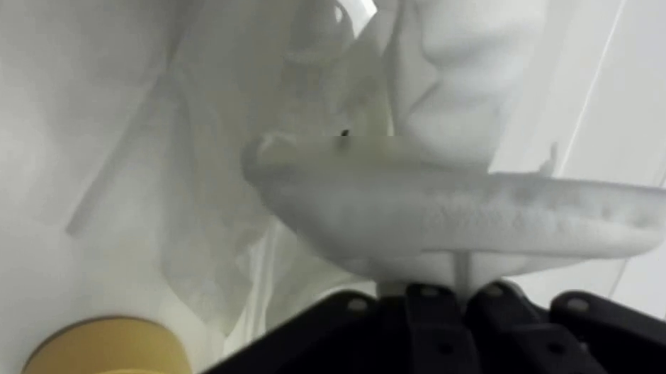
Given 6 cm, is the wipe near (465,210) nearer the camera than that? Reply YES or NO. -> NO
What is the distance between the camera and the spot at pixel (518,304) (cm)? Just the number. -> 12.1
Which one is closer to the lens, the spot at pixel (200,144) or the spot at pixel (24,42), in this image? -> spot at pixel (24,42)
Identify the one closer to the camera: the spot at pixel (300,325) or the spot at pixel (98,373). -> spot at pixel (300,325)
